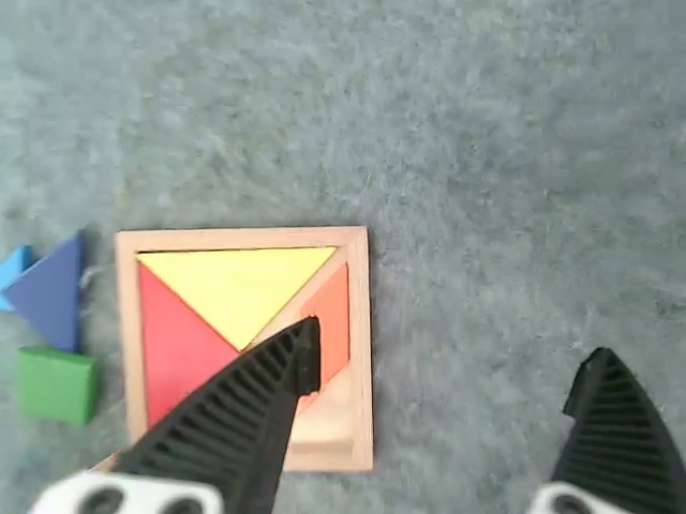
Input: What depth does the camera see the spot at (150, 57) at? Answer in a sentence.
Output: The spot at (150, 57) is at a depth of 24.3 centimeters.
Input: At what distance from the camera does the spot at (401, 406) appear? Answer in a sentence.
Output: Along the camera's viewing axis, the spot at (401, 406) is 24.7 centimeters out.
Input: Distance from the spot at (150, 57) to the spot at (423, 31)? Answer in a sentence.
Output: A string stretched from the spot at (423, 31) to the spot at (150, 57) would measure 13.5 centimeters.
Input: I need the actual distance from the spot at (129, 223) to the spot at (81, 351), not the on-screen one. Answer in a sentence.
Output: Going straight from the spot at (129, 223) to the spot at (81, 351) covers 7.5 centimeters.
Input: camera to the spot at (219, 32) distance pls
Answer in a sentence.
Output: From the lens, the spot at (219, 32) is about 24.0 centimeters away.
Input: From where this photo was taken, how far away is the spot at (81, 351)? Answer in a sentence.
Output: The spot at (81, 351) has a depth from the camera of 26.1 centimeters.
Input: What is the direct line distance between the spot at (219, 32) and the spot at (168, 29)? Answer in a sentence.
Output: The distance separating the spot at (219, 32) and the spot at (168, 29) is roughly 2.5 centimeters.
